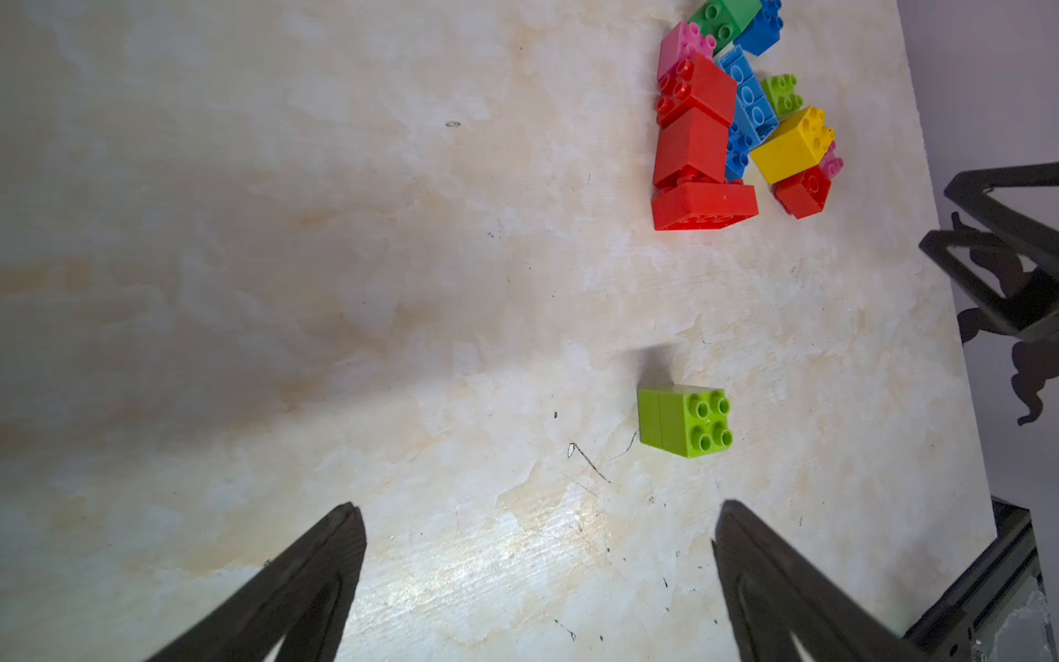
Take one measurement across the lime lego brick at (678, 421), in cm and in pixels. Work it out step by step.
Physical span: about 4.8 cm
Opposite edges: (640, 425), (726, 418)
Span in the image = sqrt((726 - 640)^2 + (425 - 418)^2) = 86 px
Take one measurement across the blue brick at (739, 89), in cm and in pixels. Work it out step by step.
Physical span: about 6.6 cm
Opposite edges: (722, 56), (765, 139)
Span in the image = sqrt((765 - 722)^2 + (139 - 56)^2) = 93 px
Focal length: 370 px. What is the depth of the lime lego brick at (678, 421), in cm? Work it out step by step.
Depth = focal length * physical span / span in the image = 370 * 4.8 / 86 = 20.7 cm
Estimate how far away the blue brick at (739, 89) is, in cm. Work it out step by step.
Depth = focal length * physical span / span in the image = 370 * 6.6 / 93 = 26.3 cm
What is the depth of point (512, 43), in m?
0.22
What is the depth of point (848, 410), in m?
0.32
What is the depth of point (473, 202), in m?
0.20
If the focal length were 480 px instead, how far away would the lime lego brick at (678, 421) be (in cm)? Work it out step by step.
Depth = focal length * physical span / span in the image = 480 * 4.8 / 86 = 26.8 cm
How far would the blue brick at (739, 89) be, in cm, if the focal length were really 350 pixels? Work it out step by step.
Depth = focal length * physical span / span in the image = 350 * 6.6 / 93 = 24.8 cm
